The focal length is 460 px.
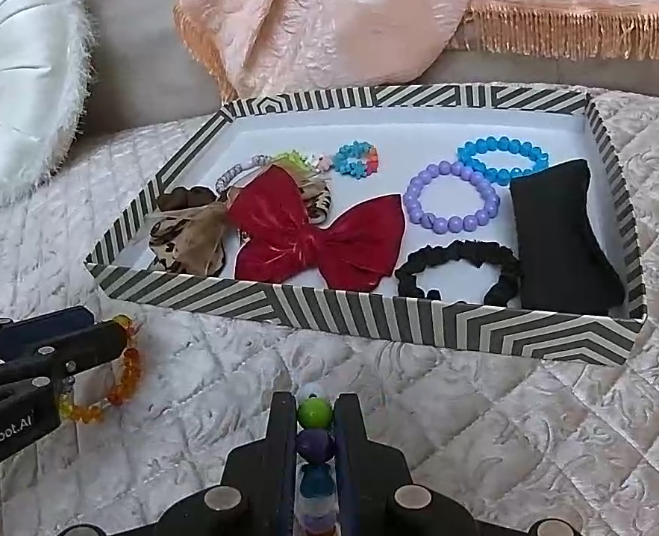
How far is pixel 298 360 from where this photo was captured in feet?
0.772

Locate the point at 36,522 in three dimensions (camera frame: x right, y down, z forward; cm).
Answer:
(-15.5, 13.5, 18.1)

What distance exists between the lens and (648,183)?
272mm

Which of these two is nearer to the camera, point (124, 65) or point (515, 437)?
point (515, 437)

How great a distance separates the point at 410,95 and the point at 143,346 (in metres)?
0.284

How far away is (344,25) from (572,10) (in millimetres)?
224

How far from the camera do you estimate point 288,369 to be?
23.3 centimetres

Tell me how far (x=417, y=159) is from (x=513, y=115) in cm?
9.4

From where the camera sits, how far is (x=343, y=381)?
22.0 centimetres

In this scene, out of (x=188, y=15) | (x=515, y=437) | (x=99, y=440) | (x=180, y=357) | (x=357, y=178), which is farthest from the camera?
(x=188, y=15)

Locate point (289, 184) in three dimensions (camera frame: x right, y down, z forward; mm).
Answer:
(-24, -52, 280)

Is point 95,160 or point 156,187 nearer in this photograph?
point 156,187

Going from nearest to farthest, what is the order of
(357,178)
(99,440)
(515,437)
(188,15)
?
1. (515,437)
2. (99,440)
3. (357,178)
4. (188,15)

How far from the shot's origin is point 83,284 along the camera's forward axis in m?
0.330

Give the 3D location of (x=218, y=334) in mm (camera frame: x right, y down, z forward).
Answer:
(-64, 38, 260)

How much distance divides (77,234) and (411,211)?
12.40 inches

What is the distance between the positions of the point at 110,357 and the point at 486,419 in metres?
0.174

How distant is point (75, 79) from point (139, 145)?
0.122 metres

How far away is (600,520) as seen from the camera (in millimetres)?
139

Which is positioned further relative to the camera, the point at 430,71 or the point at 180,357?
the point at 430,71

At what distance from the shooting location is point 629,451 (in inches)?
6.16

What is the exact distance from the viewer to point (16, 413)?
11.8 centimetres

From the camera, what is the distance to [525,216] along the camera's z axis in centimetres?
23.7
